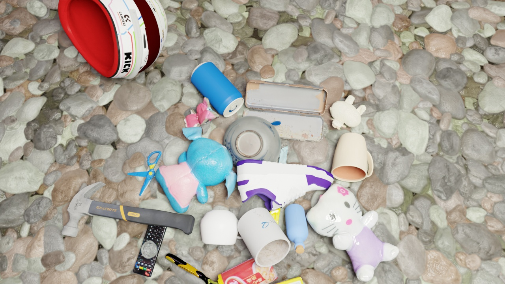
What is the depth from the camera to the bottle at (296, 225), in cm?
81.9
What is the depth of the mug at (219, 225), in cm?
84.7
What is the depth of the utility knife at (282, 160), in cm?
90.2
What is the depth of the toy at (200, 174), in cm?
88.8
